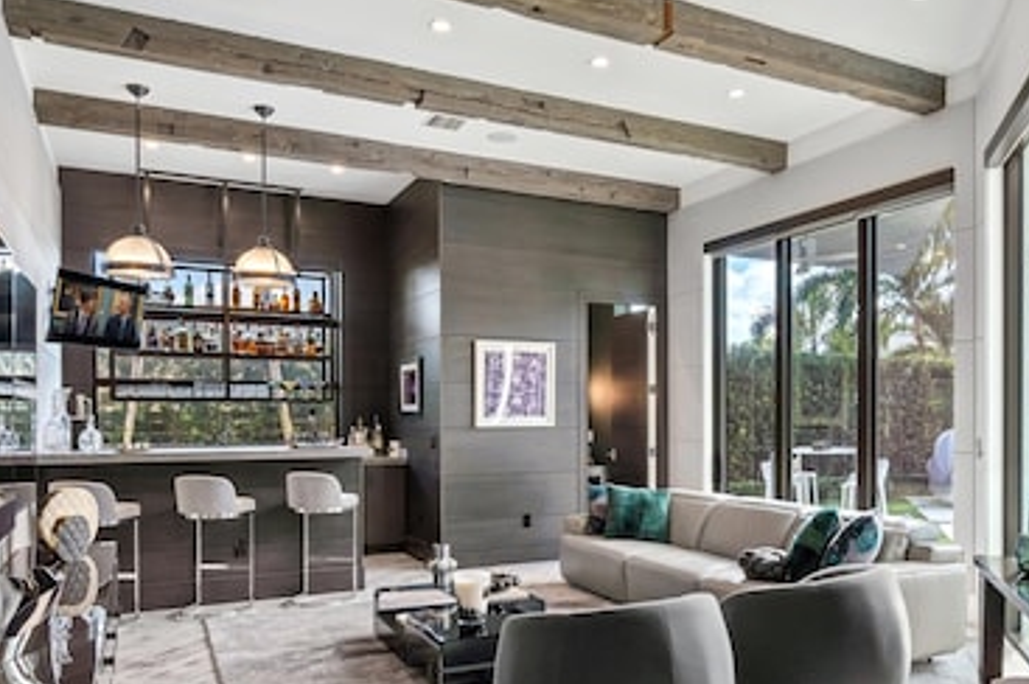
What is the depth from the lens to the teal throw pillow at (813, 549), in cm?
452.0
